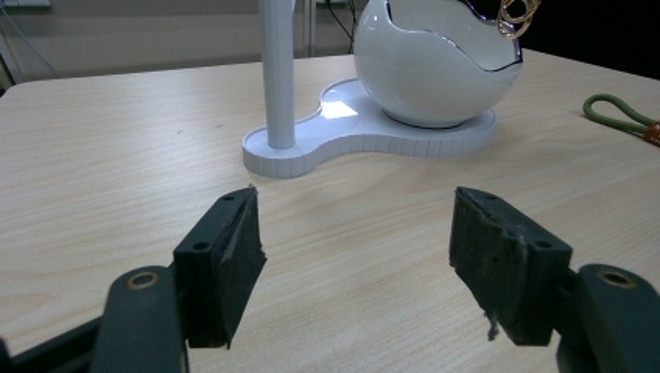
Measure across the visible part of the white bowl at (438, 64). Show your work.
Real size ≈ 12.1 cm
Opposite edges: (355, 63), (520, 63)
Apparent size = 520 − 355 = 165 px
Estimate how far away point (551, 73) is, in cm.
48.6
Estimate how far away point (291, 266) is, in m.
0.16
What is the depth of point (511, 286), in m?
0.07
